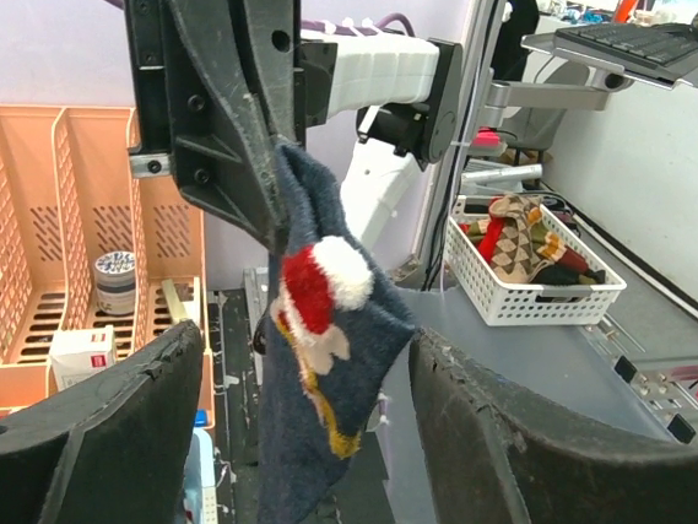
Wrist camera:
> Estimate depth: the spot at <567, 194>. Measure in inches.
It's roughly 116.1 in from the lens.
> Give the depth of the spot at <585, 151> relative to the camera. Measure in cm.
The camera is 281.6 cm from the spot at <585, 151>.
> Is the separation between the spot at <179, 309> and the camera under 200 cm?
yes
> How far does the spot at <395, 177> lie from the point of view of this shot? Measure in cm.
About 55.0 cm from the camera.
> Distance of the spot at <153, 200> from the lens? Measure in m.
It's 0.716 m away.
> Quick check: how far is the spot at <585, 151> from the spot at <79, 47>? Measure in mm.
Around 2706 mm, point to point.
